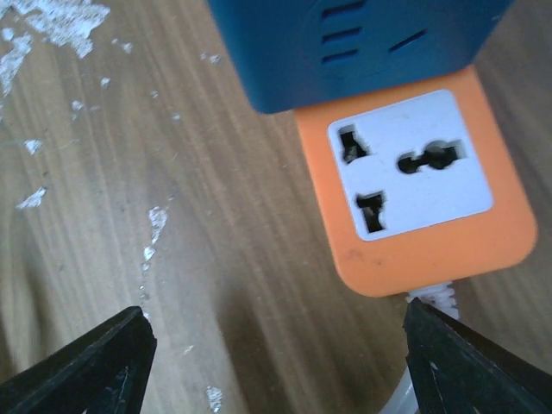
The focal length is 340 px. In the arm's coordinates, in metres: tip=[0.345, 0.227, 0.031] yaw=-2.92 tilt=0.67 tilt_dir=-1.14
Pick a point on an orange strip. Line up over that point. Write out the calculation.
Orange strip: pixel (470, 249)
Going straight down, the gripper lands at: (288, 316)
Offset right in the image ≈ 0.050 m
Offset up in the image ≈ 0.018 m
Image right, in the arm's axes = (cos(yaw), sin(yaw)) = (cos(-2.92), sin(-2.92)) = (-0.976, -0.220)
Image up, in the arm's axes = (-sin(yaw), cos(yaw)) = (0.220, -0.976)
Move = offset right × image right + offset up × image up = 0.050 × (-0.976, -0.220) + 0.018 × (0.220, -0.976) = (-0.045, -0.029) m
New position = tip + move = (0.345, 0.227) + (-0.045, -0.029) = (0.300, 0.198) m
Length of the move = √((-0.045)² + (-0.029)²) = 0.054 m
Already lined up (within 0.02 m)? 0.054 ≥ 0.02, so no
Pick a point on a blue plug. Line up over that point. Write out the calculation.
Blue plug: pixel (354, 48)
Going straight down, the gripper lands at: (288, 316)
Offset right in the image ≈ 0.023 m
Offset up in the image ≈ 0.059 m
Image right, in the arm's axes = (cos(yaw), sin(yaw)) = (cos(-2.92), sin(-2.92)) = (-0.976, -0.220)
Image up, in the arm's axes = (-sin(yaw), cos(yaw)) = (0.220, -0.976)
Move = offset right × image right + offset up × image up = 0.023 × (-0.976, -0.220) + 0.059 × (0.220, -0.976) = (-0.009, -0.063) m
New position = tip + move = (0.345, 0.227) + (-0.009, -0.063) = (0.336, 0.164) m
Length of the move = √((-0.009)² + (-0.063)²) = 0.064 m
Already lined up (within 0.02 m)? 0.064 ≥ 0.02, so no
